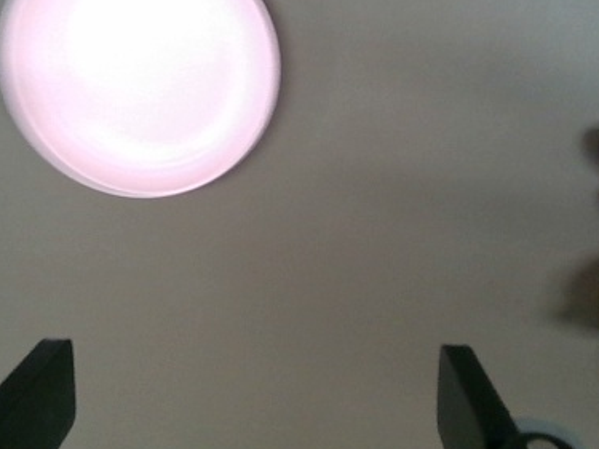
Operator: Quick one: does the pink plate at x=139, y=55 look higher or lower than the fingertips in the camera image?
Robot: higher
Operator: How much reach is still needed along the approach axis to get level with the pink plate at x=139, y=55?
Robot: 31.0 centimeters
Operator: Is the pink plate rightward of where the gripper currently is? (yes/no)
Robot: no
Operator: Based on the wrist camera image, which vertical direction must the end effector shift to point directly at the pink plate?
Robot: up
